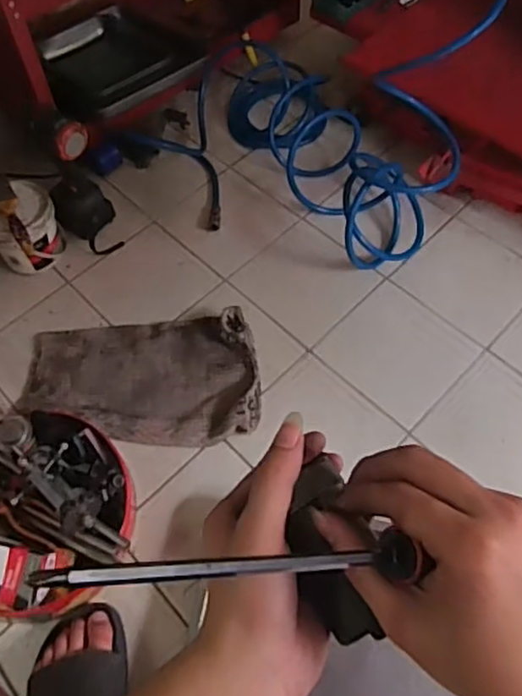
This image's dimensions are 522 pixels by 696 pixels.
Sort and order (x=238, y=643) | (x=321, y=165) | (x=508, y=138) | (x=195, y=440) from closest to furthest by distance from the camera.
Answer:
1. (x=238, y=643)
2. (x=195, y=440)
3. (x=508, y=138)
4. (x=321, y=165)

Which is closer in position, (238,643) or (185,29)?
(238,643)

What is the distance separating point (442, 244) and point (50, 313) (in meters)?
0.694

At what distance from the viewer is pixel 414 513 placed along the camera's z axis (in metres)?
0.319

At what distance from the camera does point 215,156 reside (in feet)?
4.093

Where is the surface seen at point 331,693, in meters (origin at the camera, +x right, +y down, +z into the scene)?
(0.080, 0.396, 0.806)

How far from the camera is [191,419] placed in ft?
3.164

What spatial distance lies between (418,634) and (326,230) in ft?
2.937

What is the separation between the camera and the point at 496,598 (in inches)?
11.64

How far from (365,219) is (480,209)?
0.693 ft

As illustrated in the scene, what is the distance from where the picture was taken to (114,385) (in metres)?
0.994

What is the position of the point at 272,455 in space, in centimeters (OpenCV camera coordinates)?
(0.6, 5.6, 35.5)

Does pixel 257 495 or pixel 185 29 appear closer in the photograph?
pixel 257 495

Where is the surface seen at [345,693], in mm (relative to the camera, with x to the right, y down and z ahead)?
(97, 396, 807)

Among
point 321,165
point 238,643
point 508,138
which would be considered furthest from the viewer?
point 321,165

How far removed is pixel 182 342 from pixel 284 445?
68.9 cm

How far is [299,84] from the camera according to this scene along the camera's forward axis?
48.16 inches

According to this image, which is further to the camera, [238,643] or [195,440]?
[195,440]

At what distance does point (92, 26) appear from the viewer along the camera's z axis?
131.3cm

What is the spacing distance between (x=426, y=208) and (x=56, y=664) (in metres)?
0.921

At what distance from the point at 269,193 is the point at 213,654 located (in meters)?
0.978

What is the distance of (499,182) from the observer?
1.050 meters

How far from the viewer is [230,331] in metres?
1.009
